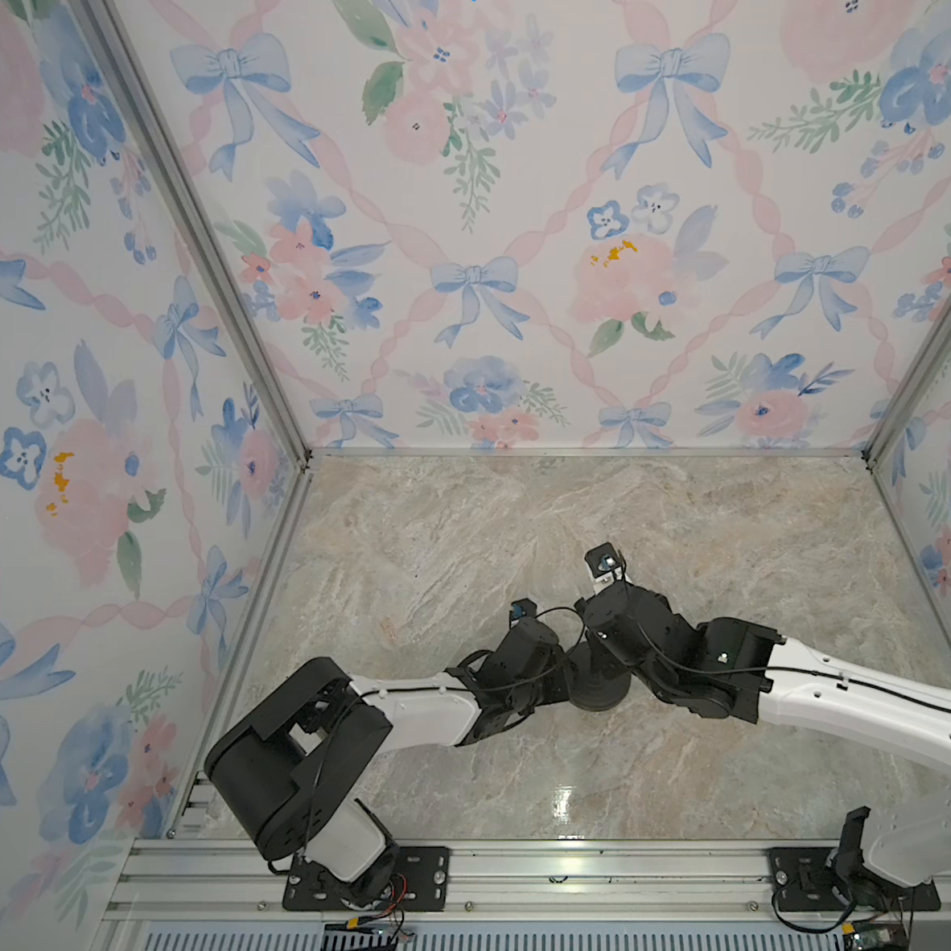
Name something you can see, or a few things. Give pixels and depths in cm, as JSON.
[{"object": "aluminium mounting rail", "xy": [659, 905], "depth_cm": 75.0}]
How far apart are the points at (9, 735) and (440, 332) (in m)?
0.789
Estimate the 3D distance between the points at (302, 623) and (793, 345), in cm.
97.5
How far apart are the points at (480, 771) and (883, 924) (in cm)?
54.4
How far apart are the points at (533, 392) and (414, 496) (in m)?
0.304
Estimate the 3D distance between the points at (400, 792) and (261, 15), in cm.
99.6
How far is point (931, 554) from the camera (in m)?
1.099
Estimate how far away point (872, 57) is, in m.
0.752
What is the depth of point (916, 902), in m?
0.737
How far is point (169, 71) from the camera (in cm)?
75.4
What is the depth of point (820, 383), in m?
1.143
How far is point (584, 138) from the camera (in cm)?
82.8
